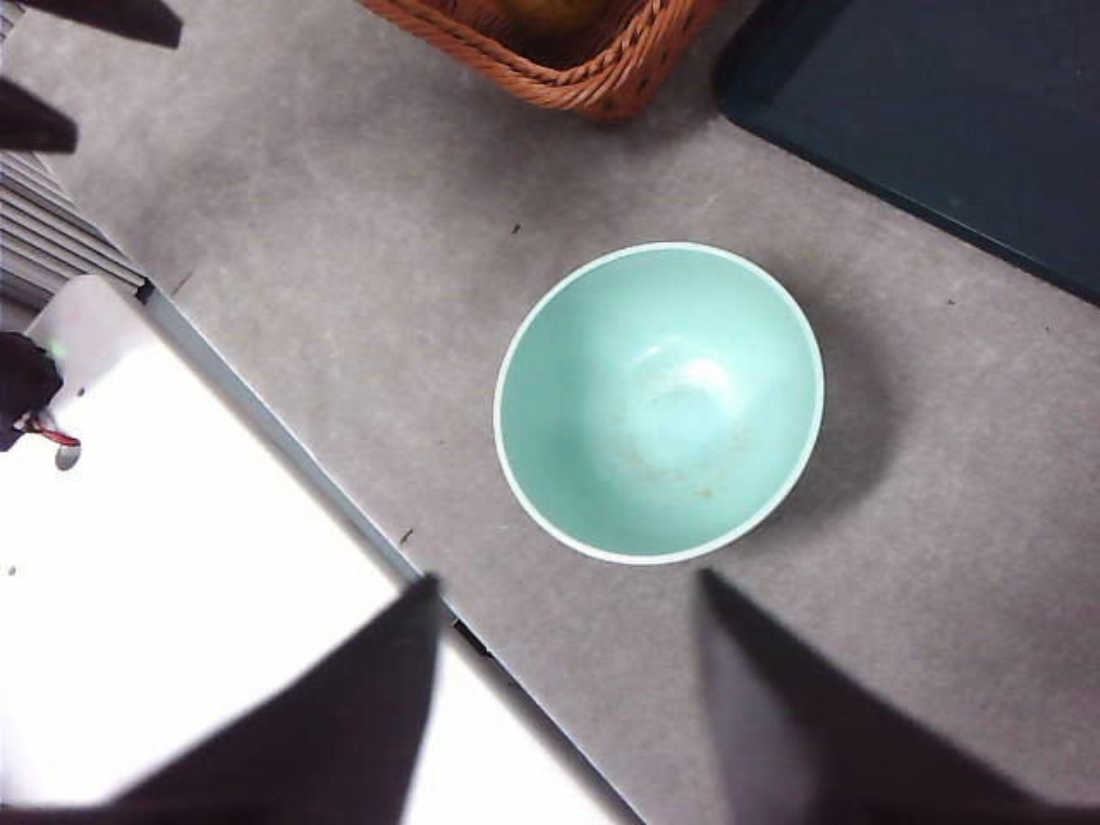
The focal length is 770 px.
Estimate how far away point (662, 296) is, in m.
0.309
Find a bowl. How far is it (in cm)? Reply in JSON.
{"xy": [659, 404], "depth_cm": 33.1}
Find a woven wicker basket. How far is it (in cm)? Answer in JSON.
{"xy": [602, 76], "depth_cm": 31.6}
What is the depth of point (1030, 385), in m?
0.285
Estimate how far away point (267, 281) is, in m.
0.432
